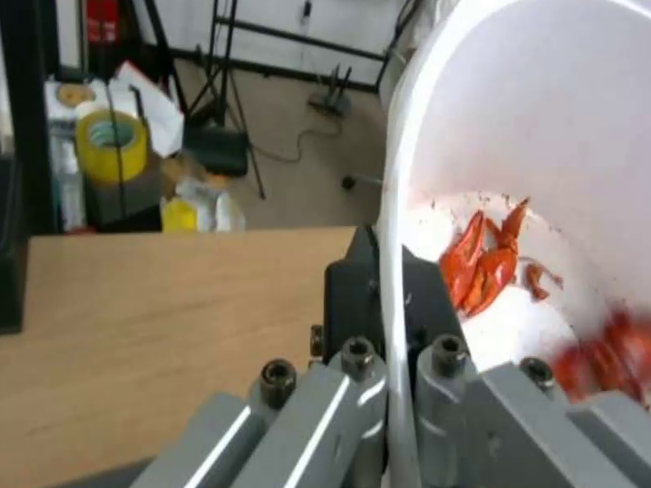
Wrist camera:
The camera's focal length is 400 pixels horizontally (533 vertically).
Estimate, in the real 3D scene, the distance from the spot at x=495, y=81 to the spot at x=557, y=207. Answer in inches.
approximately 3.3 inches
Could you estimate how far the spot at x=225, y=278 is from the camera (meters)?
approximately 0.595 meters
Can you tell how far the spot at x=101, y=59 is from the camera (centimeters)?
approximately 200.6 centimeters
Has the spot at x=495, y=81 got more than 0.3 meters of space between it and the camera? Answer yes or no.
no
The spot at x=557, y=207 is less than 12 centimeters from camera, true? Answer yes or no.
no
